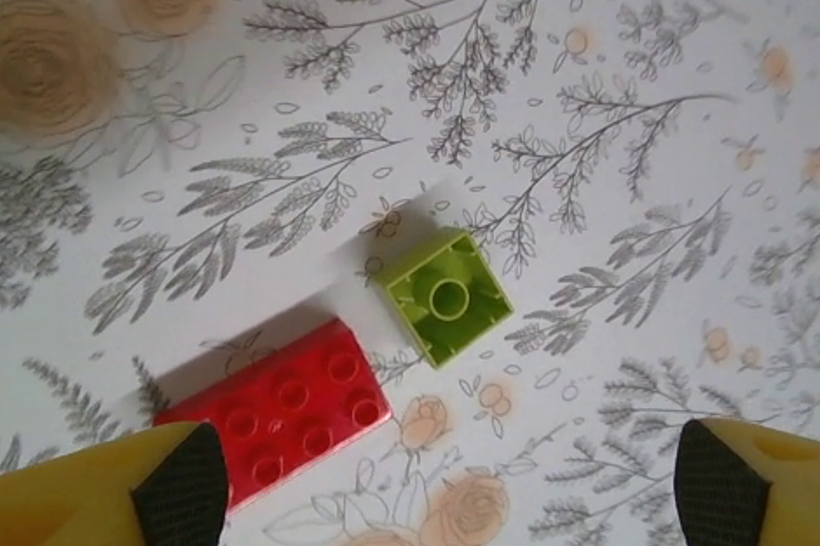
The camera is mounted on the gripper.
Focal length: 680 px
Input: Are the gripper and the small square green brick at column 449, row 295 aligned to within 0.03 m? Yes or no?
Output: No
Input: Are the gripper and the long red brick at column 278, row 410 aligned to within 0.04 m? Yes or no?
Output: No
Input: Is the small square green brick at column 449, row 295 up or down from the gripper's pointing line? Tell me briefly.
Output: You'd move down.
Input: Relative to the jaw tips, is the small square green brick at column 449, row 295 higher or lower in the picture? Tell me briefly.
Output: The small square green brick at column 449, row 295 is higher in the picture.
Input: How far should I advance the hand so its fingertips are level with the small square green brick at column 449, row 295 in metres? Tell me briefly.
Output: The small square green brick at column 449, row 295: 0.112 m.
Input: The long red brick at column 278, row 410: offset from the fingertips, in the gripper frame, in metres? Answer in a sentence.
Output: You'd move 0.048 m to the left, 0.067 m down and 0.081 m forward.
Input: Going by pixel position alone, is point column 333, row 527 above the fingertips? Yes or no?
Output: No.
